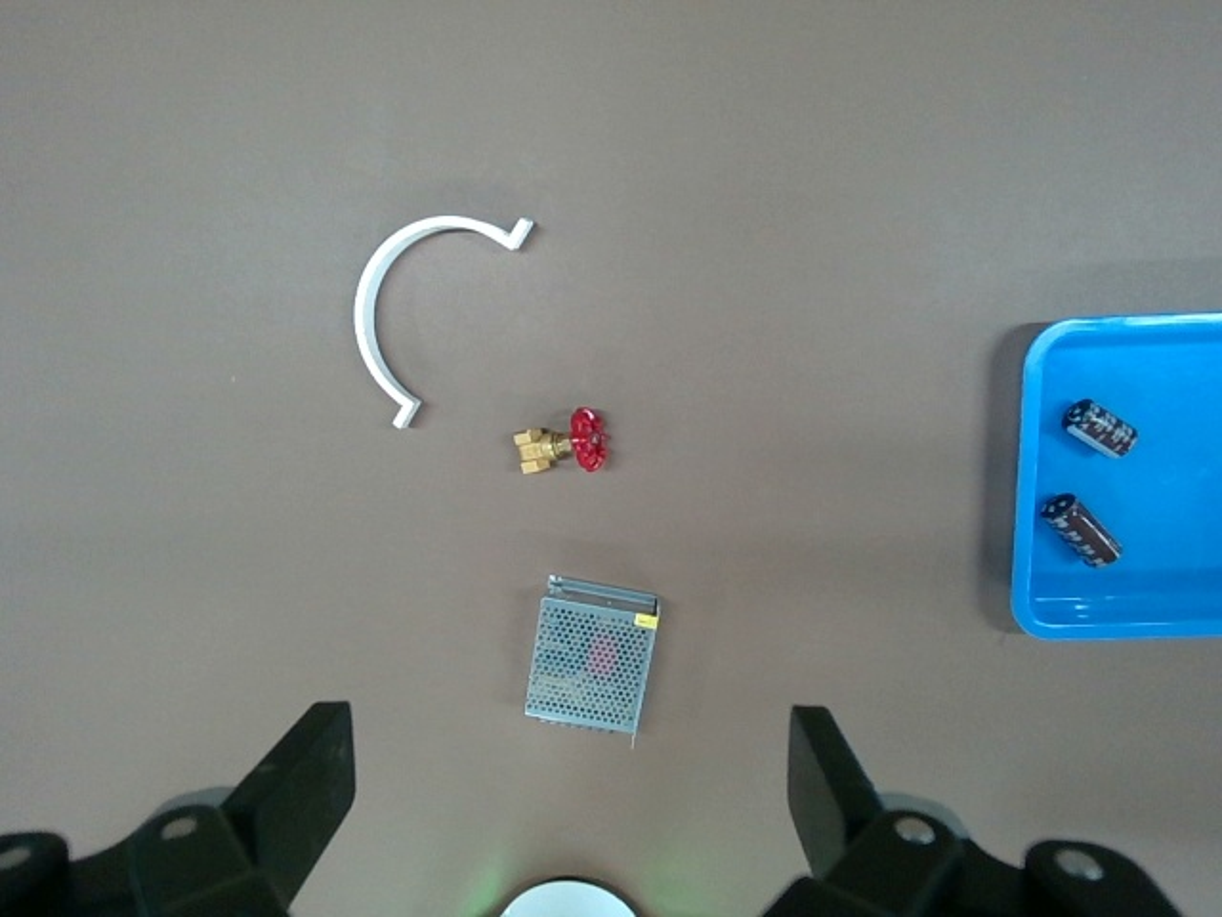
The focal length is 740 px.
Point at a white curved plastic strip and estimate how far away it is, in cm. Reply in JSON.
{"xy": [440, 224], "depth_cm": 58.2}
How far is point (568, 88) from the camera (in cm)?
58.1
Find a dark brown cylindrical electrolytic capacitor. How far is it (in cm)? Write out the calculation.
Pixel: (1079, 530)
Edges: (1051, 499), (1111, 563)
Span in the image = √((1111 - 1051)² + (563 - 499)²) = 88 px
Actual span ≈ 7.2 cm
Depth = focal length × actual span / span in the image = 740 × 7.2 / 88 = 60.5 cm
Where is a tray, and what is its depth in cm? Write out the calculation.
Pixel: (1152, 367)
Edges: (1116, 318), (1116, 637)
Span in the image = 637 - 318 = 319 px
Actual span ≈ 26.1 cm
Depth = focal length × actual span / span in the image = 740 × 26.1 / 319 = 60.5 cm
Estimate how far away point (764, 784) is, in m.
0.677
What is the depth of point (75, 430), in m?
0.644
